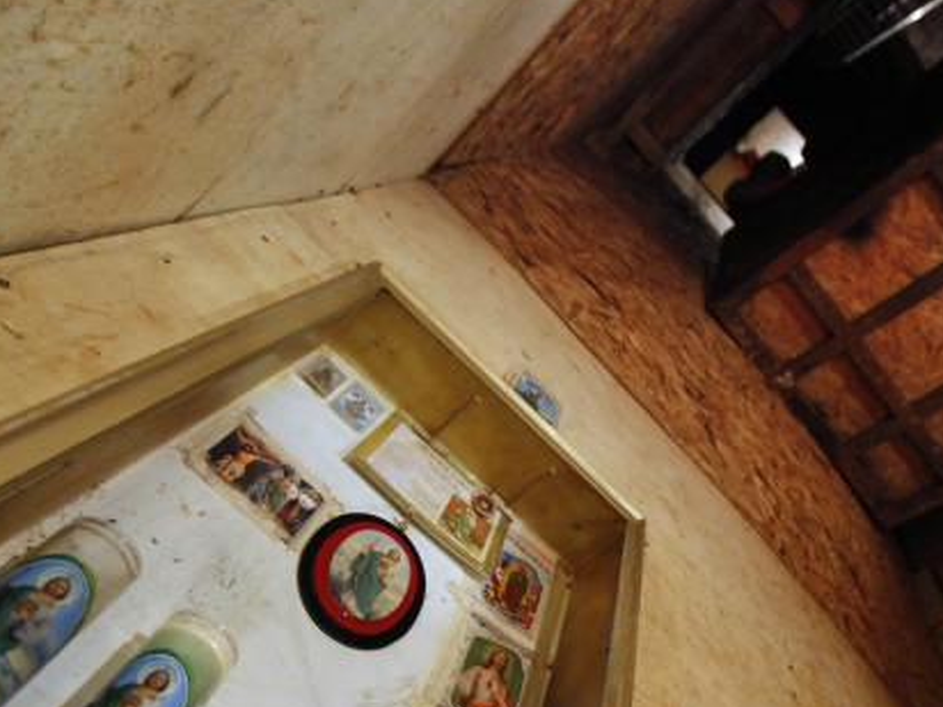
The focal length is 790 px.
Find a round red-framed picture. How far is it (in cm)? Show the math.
Pixel: (362, 582)
Endpoints: (330, 520), (392, 641)
Size in pixels = √((392 − 330)² + (641 − 520)²) = 136 px
Actual size ≈ 9.4 cm
Depth = focal length × actual size ÷ size in pixels = 790 × 9.4 ÷ 136 = 54.6 cm
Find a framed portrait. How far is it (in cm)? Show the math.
Pixel: (433, 490)
Endpoints: (374, 433), (495, 550)
Size in pixels = √((495 − 374)² + (550 − 433)²) = 168 px
Actual size ≈ 14.0 cm
Depth = focal length × actual size ÷ size in pixels = 790 × 14.0 ÷ 168 = 65.8 cm
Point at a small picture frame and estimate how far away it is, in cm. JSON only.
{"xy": [486, 689], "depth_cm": 57.7}
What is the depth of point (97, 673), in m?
0.40
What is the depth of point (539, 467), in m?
0.72
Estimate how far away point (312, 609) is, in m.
0.51
